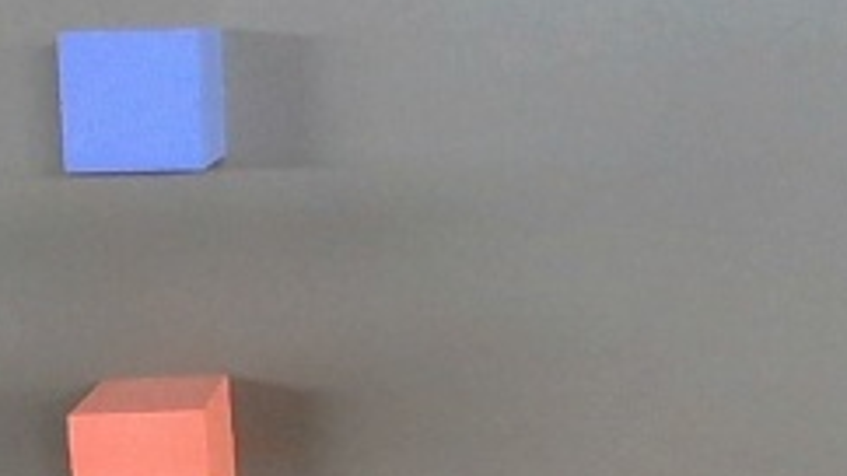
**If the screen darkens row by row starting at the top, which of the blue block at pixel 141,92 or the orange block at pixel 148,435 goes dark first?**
the blue block

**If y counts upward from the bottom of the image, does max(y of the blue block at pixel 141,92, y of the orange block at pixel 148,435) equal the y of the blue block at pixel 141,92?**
yes

